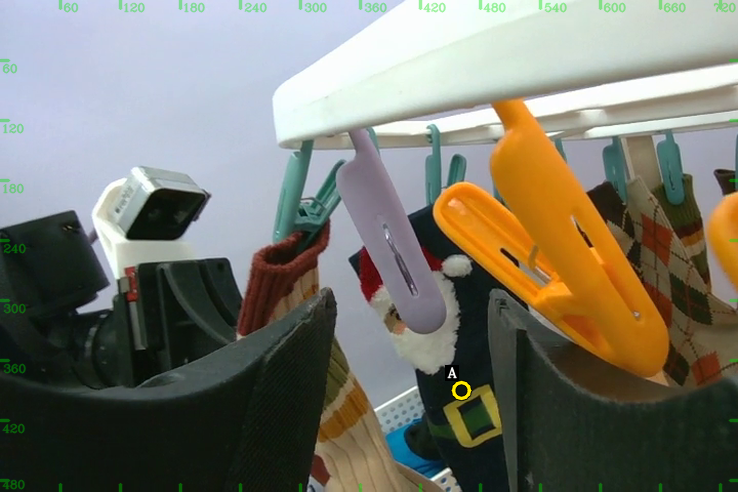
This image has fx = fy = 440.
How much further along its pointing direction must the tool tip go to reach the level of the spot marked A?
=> 3.6 cm.
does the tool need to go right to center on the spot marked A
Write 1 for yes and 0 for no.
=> 1
